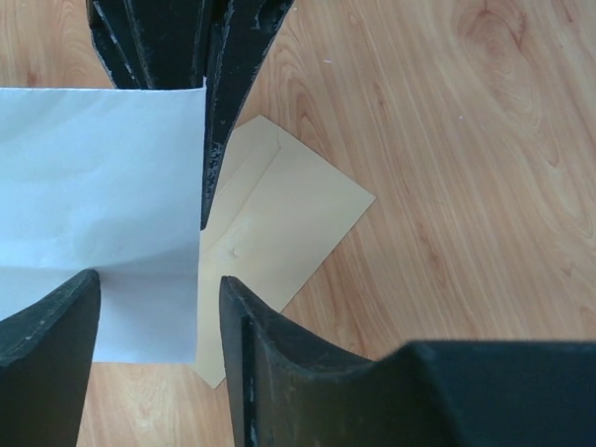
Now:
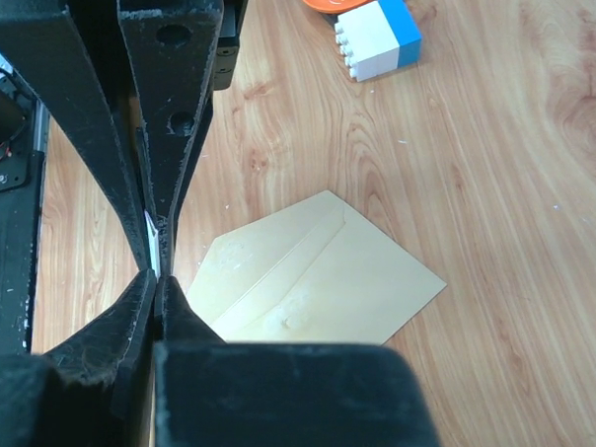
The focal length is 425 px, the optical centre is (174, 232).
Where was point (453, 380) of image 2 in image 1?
[385, 283]
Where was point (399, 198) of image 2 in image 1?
[328, 119]
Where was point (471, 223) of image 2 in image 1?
[393, 138]
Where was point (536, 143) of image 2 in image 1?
[443, 58]
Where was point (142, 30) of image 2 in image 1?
moved
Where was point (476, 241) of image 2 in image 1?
[398, 154]
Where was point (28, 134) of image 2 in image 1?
out of view
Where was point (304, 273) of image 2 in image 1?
[245, 201]
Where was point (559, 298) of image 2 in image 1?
[465, 199]
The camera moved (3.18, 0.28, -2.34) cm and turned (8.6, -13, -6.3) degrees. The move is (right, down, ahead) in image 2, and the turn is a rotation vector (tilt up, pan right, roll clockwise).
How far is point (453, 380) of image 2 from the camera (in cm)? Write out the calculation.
Match in image 1: (385, 283)
Lens distortion: small
Without the rotation = (385, 283) rotated by (-8.6, 13, 6.3) degrees = (522, 397)
Shift in x = 522 - 453 = 69 px
Pixels from centre = 522 - 174 = 348 px
Depth = (focal length * move right - pixels from centre * move ahead) / shift = (425 * 3.18 - 348 * (-2.34)) / 69 = (1351.5 - (-814.32)) / 69 = 2165.82 / 69 = 31.4 cm
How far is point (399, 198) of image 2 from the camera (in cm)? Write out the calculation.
Match in image 1: (328, 119)
Lens distortion: small
Without the rotation = (328, 119) rotated by (-8.6, 13, 6.3) degrees = (452, 201)
Shift in x = 452 - 399 = 53 px
Pixels from centre = 452 - 174 = 278 px
Depth = (focal length * move right - pixels from centre * move ahead) / shift = (425 * 3.18 - 278 * (-2.34)) / 53 = (1351.5 - (-650.52)) / 53 = 2002.02 / 53 = 37.8 cm
